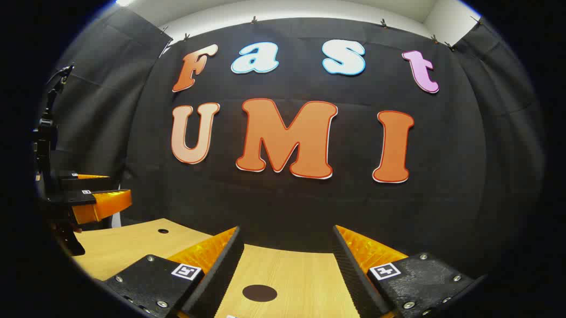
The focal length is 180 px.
Question: How far is the surface at (x=272, y=189) to the surface at (x=212, y=74)?
Answer: About 26.0 inches.

Question: Is distance camera to the surface at (x=394, y=50) smaller than 40 inches?
Answer: yep

Question: Given 37 inches, is the surface at (x=349, y=178) nearer the camera than that?
Answer: yep

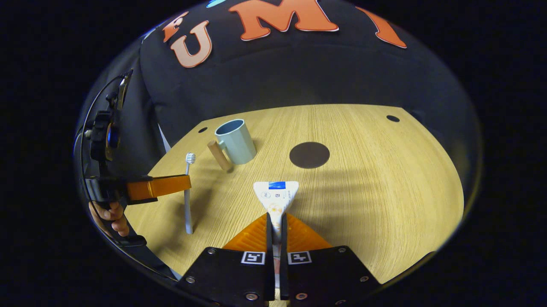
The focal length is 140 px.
Question: How far is the toothpaste seen at (x=275, y=197) to the worktop seen at (x=363, y=204)?
Answer: About 5.7 inches.

Question: Is distance camera to the worktop seen at (x=363, y=204) smaller than 3 inches?
Answer: nope

Question: Given 10 inches, is the toothpaste seen at (x=275, y=197) nearer the camera than that?
Answer: yep

